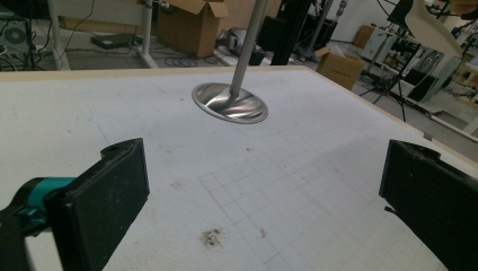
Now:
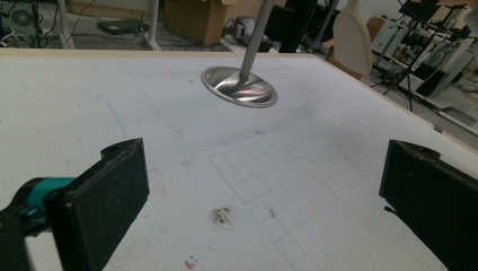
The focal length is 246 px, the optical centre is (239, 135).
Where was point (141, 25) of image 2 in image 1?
[135, 39]
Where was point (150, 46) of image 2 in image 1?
[144, 60]
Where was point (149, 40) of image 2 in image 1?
[143, 53]
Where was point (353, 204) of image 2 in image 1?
[344, 220]
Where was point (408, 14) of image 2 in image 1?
[396, 22]
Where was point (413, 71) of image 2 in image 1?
[403, 77]
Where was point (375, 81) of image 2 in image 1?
[368, 88]
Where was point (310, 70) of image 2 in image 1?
[301, 82]
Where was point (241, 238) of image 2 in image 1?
[232, 261]
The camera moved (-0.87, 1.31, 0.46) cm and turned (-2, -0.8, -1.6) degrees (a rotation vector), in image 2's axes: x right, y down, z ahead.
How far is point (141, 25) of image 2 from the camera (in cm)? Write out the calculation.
In image 1: (135, 39)
Lens distortion: small
Corrected for the turn = (135, 39) rotated by (2, 0.8, 1.6) degrees = (140, 27)
Disparity in y = 27 - 25 = 2 px, too small to triangulate
Estimated depth ≈ 214.2 cm
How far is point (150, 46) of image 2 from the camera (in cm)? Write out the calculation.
In image 1: (144, 60)
Lens distortion: small
Corrected for the turn = (144, 60) rotated by (2, 0.8, 1.6) degrees = (149, 48)
Disparity in y = 48 - 46 = 2 px, too small to triangulate
Estimated depth ≈ 191.1 cm
